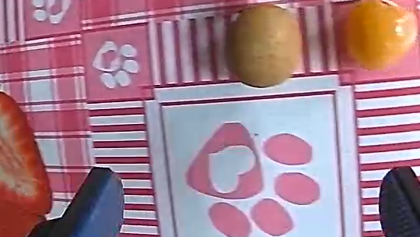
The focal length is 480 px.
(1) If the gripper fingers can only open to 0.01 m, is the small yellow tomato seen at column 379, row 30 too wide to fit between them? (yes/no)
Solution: yes
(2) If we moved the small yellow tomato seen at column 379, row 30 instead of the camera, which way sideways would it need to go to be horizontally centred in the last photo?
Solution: left
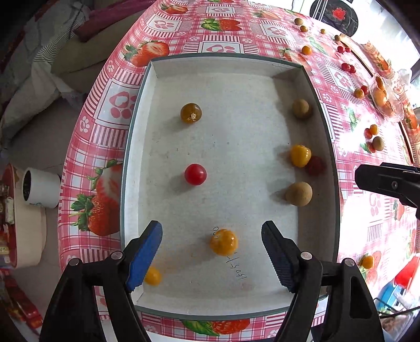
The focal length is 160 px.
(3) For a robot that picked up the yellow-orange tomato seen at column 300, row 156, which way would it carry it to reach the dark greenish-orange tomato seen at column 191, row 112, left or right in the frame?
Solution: left
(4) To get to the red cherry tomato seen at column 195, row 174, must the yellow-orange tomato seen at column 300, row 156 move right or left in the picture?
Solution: left
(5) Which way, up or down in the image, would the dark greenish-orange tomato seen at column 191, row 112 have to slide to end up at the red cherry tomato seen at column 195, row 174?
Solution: down
